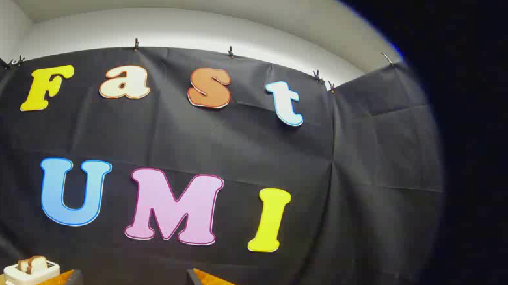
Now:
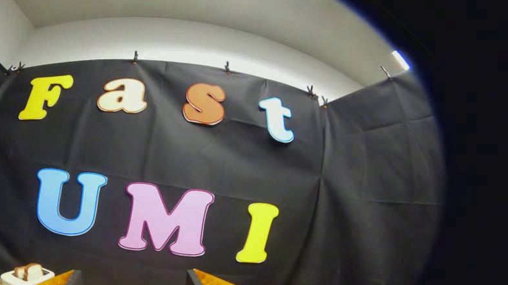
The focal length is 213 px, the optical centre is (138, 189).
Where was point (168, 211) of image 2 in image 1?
[176, 198]
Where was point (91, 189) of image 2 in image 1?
[95, 177]
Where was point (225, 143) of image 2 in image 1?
[232, 127]
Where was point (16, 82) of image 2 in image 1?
[17, 76]
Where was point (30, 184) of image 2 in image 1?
[34, 174]
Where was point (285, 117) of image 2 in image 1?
[293, 100]
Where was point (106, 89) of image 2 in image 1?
[107, 77]
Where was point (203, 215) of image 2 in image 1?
[212, 201]
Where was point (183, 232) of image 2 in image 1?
[191, 220]
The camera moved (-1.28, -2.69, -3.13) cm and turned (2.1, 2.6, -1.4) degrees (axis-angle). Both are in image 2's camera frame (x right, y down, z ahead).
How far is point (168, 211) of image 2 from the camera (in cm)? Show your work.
Same point in image 1: (176, 198)
Lens distortion: small
Corrected for the turn = (176, 198) rotated by (-2.1, -2.6, 1.4) degrees = (166, 207)
Parallax in y = 207 - 211 = -4 px, too small to triangulate
Estimated depth: about 80.6 cm
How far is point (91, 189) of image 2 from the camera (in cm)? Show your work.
Same point in image 1: (95, 177)
Lens distortion: small
Corrected for the turn = (95, 177) rotated by (-2.1, -2.6, 1.4) degrees = (85, 184)
Parallax in x = 85 - 91 = -6 px, too small to triangulate
Estimated depth: about 85.4 cm
